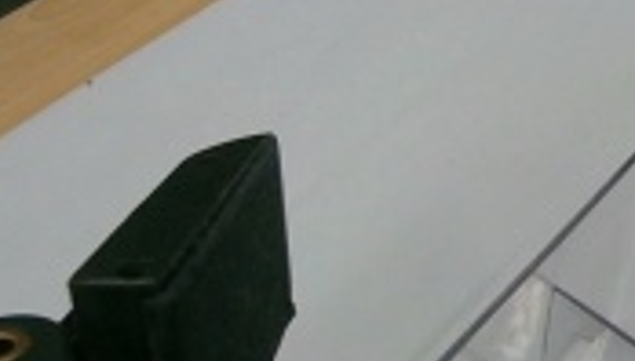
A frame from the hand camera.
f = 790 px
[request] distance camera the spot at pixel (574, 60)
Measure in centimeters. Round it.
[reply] Close to 36 centimeters.
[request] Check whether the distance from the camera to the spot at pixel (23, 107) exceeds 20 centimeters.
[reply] Yep.
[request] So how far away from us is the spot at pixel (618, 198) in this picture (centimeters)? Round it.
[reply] The spot at pixel (618, 198) sits about 19 centimeters away.
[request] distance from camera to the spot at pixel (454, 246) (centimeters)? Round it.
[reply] It's about 31 centimeters away.
